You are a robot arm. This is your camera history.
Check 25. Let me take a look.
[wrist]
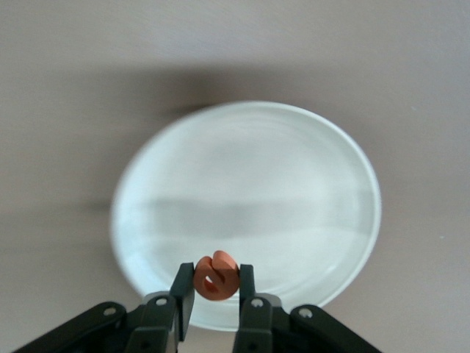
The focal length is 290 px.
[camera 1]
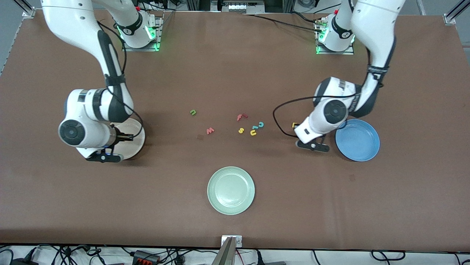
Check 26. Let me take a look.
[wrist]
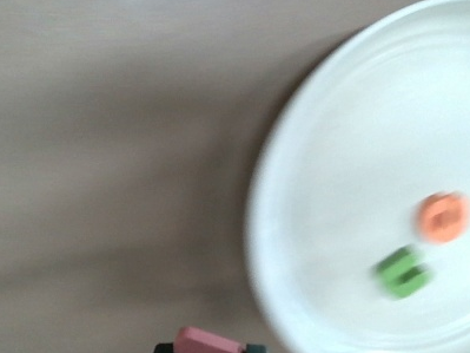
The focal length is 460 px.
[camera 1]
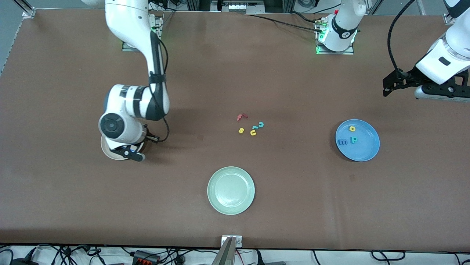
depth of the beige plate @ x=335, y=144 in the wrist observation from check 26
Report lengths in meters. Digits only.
0.216

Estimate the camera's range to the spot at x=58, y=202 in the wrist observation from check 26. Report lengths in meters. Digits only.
0.211

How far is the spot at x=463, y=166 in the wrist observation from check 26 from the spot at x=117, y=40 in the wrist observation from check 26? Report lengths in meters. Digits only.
0.177

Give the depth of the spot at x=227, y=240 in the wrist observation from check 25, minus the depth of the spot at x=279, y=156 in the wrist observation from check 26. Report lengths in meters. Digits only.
0.033

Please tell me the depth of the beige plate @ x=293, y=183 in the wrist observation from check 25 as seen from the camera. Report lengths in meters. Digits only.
0.220

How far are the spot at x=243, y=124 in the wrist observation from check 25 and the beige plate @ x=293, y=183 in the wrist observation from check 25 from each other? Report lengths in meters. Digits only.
0.062

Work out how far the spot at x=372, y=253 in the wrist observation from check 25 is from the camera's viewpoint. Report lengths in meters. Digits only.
0.259

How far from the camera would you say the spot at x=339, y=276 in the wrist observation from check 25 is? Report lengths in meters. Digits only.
0.238

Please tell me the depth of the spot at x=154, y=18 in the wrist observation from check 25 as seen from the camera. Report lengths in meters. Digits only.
0.174

